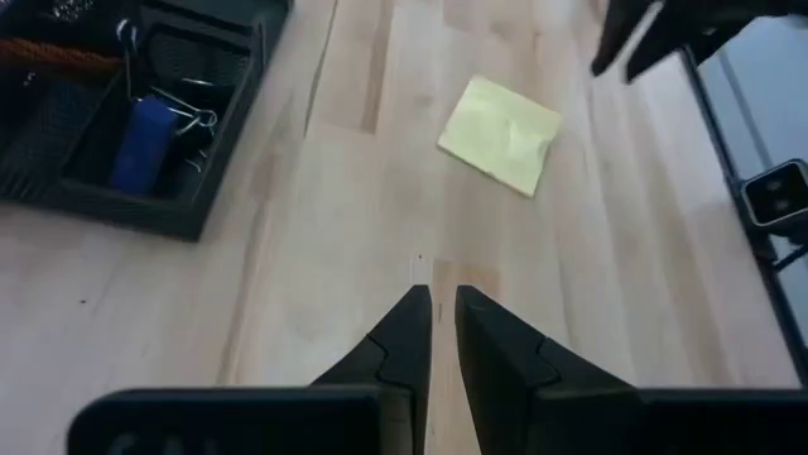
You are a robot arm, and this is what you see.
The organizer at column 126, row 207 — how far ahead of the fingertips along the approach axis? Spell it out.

three inches

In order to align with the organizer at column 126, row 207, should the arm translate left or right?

left

